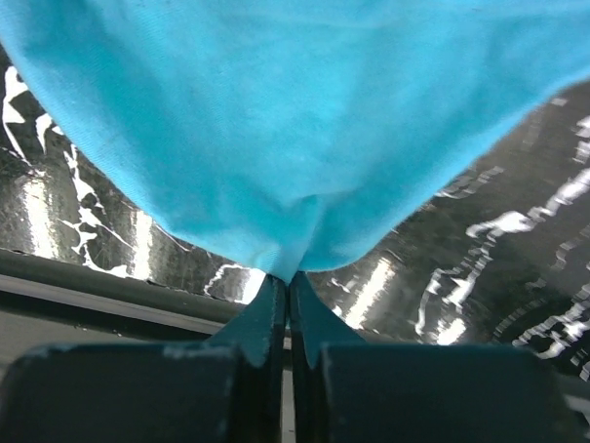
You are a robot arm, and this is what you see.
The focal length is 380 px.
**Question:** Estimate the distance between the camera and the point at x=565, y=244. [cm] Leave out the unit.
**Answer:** 15.0

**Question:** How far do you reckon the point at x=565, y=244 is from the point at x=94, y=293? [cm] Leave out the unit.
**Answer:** 20.9

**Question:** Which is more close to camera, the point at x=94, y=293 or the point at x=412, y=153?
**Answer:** point at x=412, y=153

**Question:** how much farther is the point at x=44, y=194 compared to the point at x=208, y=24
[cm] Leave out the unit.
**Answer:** 4.2

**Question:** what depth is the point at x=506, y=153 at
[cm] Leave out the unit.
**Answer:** 12.8

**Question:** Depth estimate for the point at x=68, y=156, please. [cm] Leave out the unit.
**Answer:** 13.5

